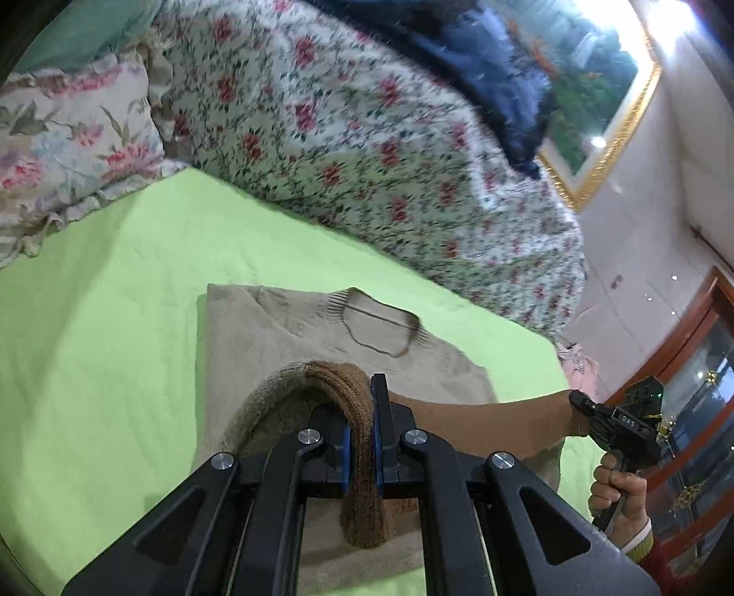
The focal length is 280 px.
Where in the image do you see the floral quilt, and how far from the camera (in cm)? Return JSON.
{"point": [367, 151], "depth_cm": 39.7}
